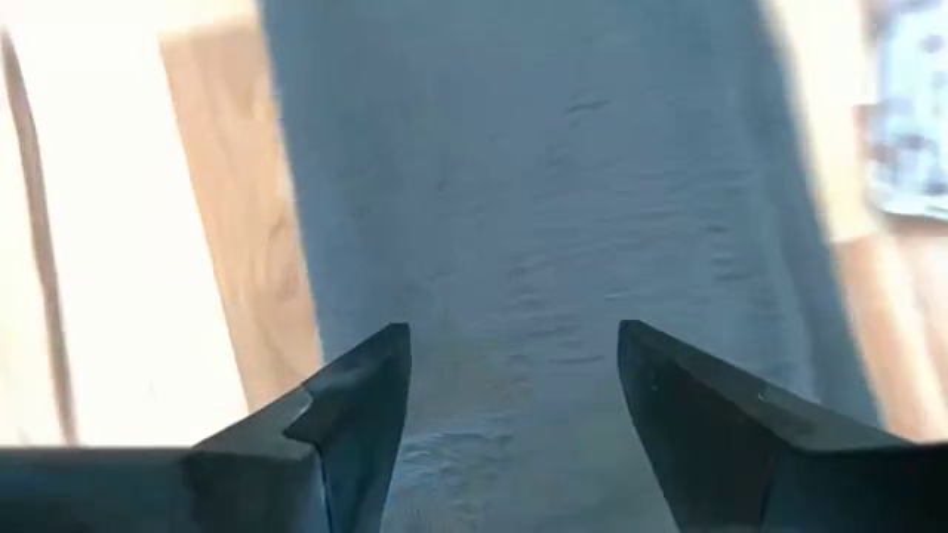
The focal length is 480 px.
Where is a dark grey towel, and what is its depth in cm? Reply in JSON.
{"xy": [548, 169], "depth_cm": 17.6}
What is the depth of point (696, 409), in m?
0.075
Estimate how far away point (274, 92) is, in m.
0.165
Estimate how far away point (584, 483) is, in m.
0.174
